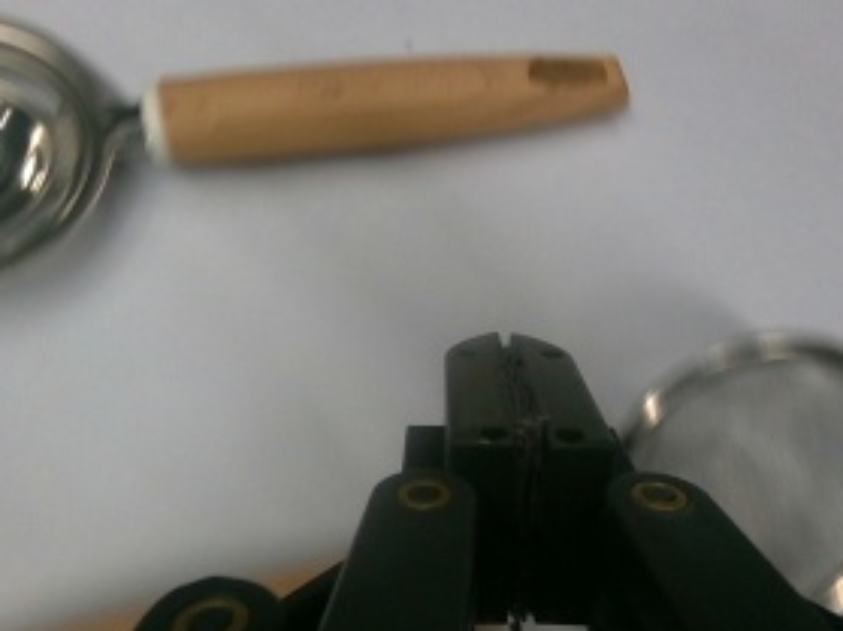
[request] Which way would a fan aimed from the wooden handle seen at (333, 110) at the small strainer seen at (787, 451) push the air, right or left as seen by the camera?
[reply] Right
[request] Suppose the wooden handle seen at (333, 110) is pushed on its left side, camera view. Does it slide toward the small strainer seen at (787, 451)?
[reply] Yes
